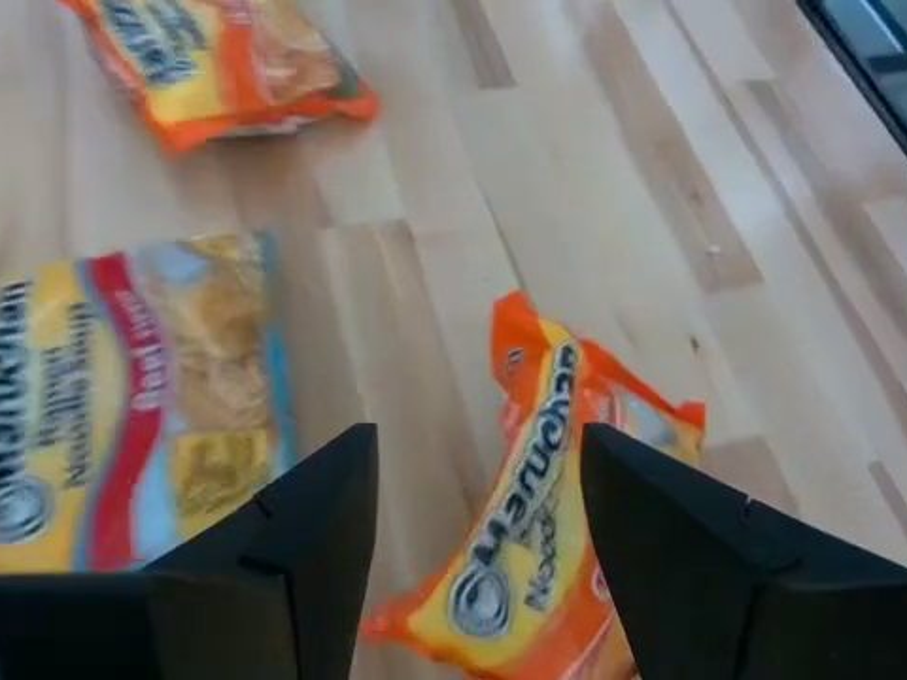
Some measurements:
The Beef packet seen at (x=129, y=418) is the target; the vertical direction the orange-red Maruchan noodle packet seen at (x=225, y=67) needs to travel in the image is down.
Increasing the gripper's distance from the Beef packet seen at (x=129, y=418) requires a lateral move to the right.
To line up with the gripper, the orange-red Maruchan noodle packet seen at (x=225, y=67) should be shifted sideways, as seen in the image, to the right.
